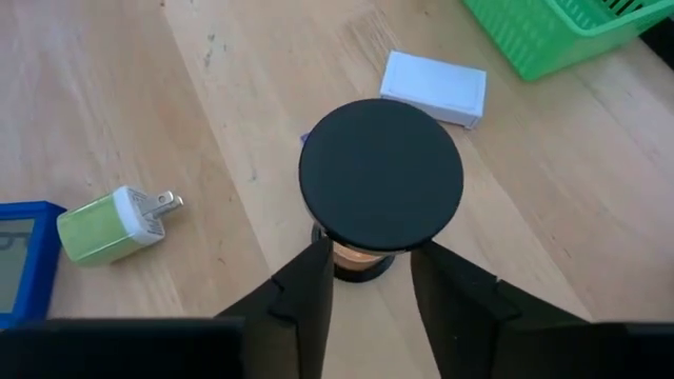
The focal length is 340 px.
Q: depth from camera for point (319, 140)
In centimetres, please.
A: 9 cm
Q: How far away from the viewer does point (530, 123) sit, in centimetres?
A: 22 cm
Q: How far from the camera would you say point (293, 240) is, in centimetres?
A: 19 cm
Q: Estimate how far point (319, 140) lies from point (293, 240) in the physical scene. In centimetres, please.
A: 11 cm
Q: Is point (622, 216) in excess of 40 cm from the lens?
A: Nope
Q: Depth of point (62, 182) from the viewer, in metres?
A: 0.20 m
